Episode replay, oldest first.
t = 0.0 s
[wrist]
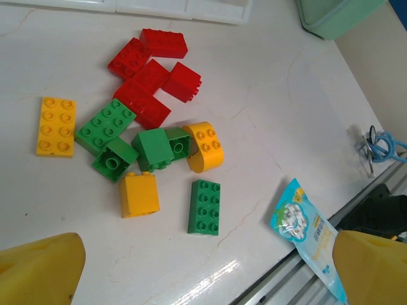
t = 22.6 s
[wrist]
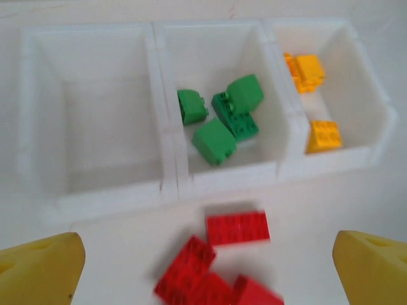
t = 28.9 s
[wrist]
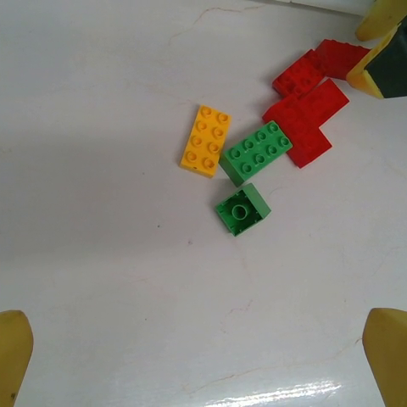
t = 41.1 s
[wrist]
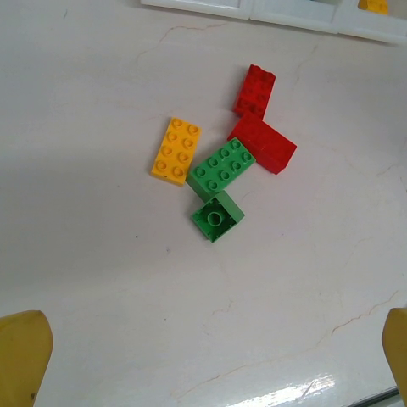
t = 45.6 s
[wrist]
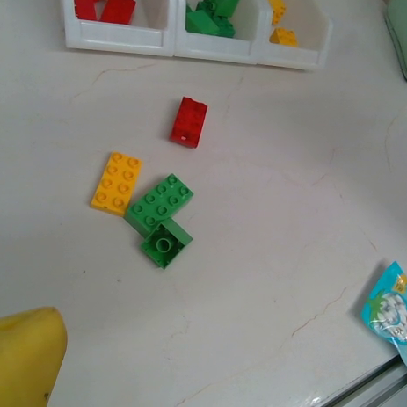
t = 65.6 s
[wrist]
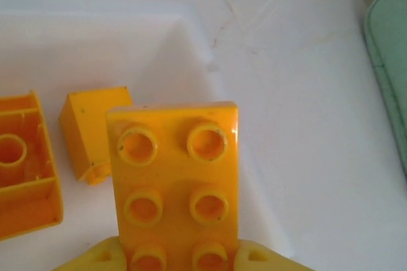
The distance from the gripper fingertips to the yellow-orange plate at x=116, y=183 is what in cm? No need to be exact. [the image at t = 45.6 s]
27 cm
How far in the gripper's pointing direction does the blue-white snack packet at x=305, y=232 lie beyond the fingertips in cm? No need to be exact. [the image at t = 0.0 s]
21 cm
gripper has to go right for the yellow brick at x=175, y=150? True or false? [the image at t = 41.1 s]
False
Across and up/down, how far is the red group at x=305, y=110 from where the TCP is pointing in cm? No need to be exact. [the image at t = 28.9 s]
Right by 11 cm and up by 1 cm
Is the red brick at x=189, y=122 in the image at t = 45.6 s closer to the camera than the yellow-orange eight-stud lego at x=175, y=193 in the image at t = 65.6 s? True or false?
False
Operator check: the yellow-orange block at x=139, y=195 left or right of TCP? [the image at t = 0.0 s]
Left
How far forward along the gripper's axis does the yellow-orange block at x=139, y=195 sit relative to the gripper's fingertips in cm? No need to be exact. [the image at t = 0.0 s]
14 cm
